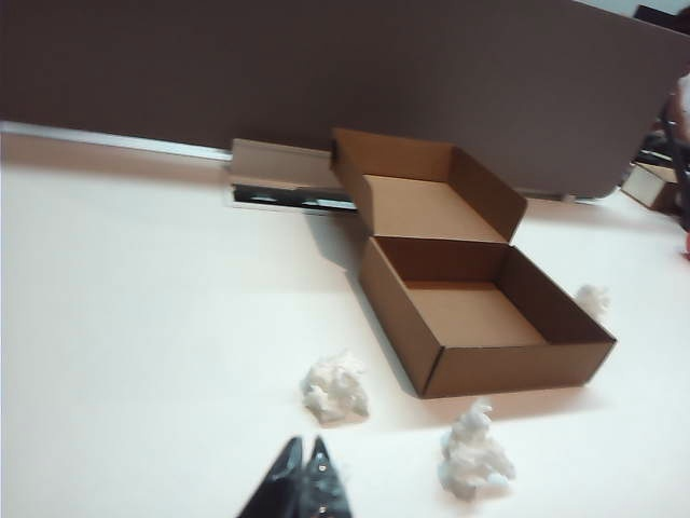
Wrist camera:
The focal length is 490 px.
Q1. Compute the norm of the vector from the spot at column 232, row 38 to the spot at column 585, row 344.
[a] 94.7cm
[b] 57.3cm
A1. [b]

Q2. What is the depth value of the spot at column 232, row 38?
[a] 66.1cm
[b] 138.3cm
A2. [a]

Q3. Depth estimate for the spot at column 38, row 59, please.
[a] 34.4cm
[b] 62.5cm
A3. [b]

